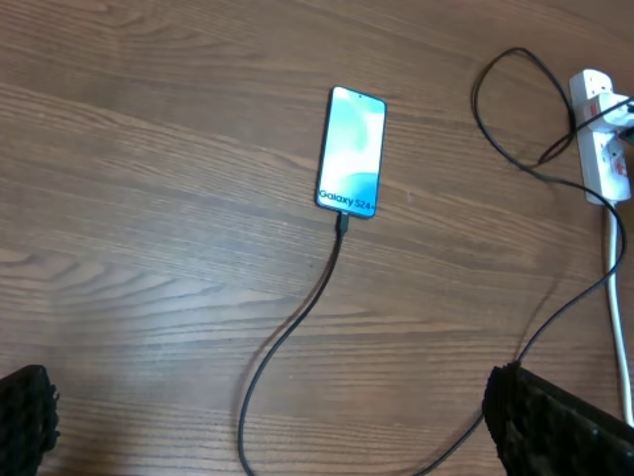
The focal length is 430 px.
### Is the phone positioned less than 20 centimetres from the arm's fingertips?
nope

